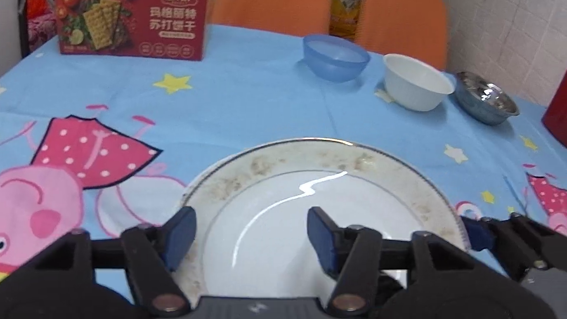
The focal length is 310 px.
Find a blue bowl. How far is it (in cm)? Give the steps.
Location: (331, 62)
Edges: (303, 49), (363, 68)
Apparent size = sqrt((363 - 303)^2 + (68 - 49)^2) = 63 px
Actual size: about 8.5 cm
Distance = focal length * actual size / apparent size = 310 * 8.5 / 63 = 41.8 cm
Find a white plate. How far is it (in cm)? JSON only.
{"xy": [375, 190], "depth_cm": 19.6}
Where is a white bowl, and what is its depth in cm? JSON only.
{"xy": [428, 93], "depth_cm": 35.7}
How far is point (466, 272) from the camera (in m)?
0.06
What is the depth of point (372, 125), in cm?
34.9
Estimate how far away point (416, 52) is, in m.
0.95
